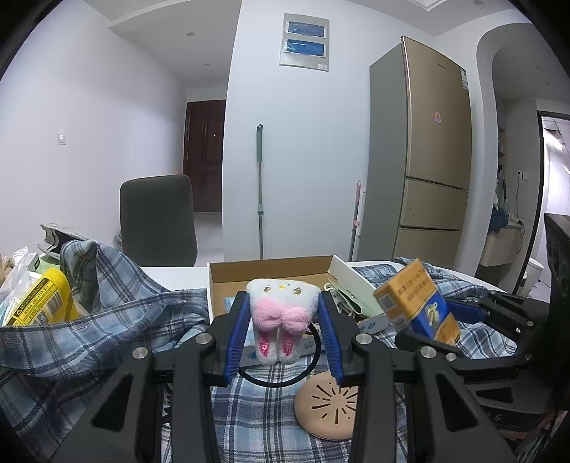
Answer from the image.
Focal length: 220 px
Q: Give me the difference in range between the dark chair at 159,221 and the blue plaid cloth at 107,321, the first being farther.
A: Approximately 71.3 cm
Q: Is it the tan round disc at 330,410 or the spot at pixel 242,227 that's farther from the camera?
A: The spot at pixel 242,227
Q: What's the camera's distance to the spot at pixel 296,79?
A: Approximately 113.2 cm
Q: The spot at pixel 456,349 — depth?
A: Approximately 9.4 cm
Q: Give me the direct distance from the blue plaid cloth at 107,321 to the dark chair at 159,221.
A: Approximately 82.8 cm
